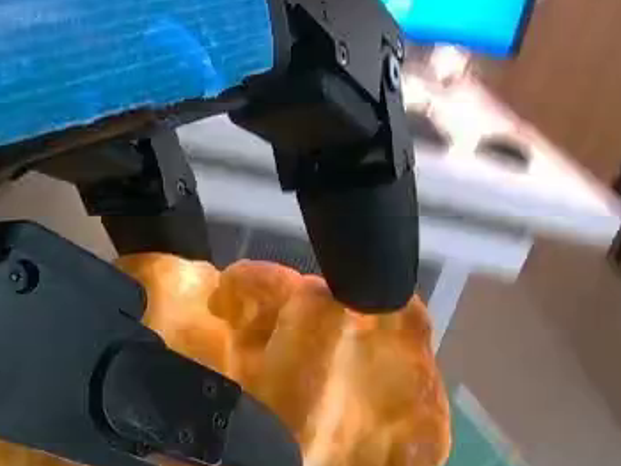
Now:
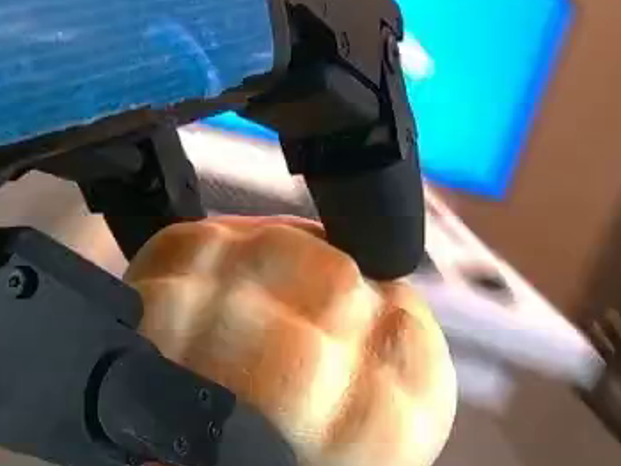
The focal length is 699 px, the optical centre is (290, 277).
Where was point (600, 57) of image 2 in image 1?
out of view
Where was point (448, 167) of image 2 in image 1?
[454, 26]
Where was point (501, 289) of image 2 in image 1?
[527, 161]
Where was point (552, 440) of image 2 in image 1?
[591, 315]
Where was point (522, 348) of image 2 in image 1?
[542, 214]
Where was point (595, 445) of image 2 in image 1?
out of view
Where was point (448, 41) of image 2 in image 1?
out of view
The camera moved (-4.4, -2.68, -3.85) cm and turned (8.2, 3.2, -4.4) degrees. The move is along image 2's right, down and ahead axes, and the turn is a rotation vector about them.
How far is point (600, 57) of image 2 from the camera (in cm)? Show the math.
Same point in image 1: out of view, so can't triangulate
Depth ≈ 284.5 cm
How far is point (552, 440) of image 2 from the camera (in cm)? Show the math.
Same point in image 1: (591, 315)
Lens distortion: small
Without the rotation = (591, 315) rotated by (-8.2, -3.2, 4.4) degrees = (544, 436)
Shift in x = 544 − 552 = -8 px, too small to triangulate
Depth ≈ 258.7 cm
